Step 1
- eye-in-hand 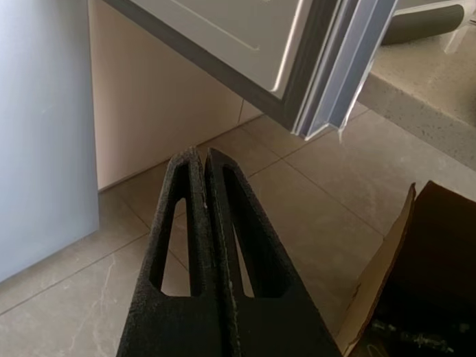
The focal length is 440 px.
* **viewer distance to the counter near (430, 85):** 1.7 feet
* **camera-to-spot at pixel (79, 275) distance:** 3.8 feet
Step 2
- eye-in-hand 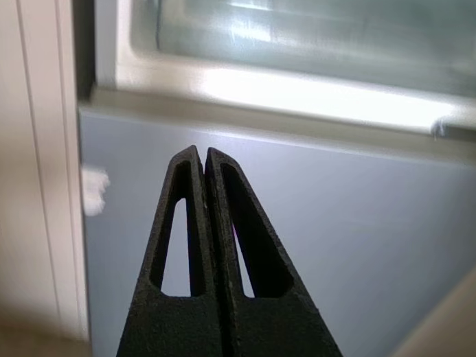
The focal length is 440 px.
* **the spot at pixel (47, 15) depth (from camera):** 1.8 feet
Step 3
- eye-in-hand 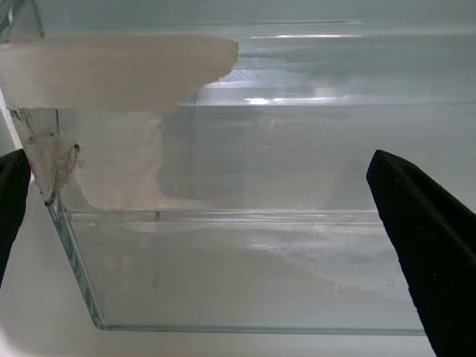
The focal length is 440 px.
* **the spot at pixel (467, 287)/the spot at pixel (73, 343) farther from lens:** the spot at pixel (73, 343)
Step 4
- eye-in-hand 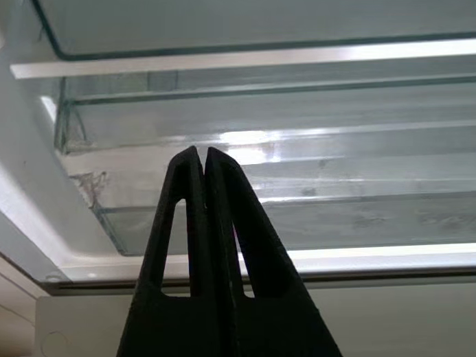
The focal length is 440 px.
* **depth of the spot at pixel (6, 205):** 0.8 feet
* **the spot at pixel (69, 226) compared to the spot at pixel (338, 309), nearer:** the spot at pixel (69, 226)
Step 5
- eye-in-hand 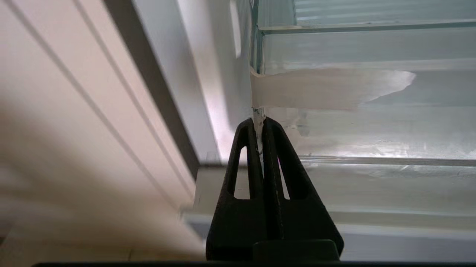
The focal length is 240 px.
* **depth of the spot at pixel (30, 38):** 0.6 feet
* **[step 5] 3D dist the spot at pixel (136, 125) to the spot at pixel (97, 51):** 0.3 feet
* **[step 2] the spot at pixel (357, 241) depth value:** 2.2 feet
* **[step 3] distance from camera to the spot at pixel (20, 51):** 0.3 feet
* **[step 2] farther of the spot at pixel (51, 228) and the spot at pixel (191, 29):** the spot at pixel (51, 228)
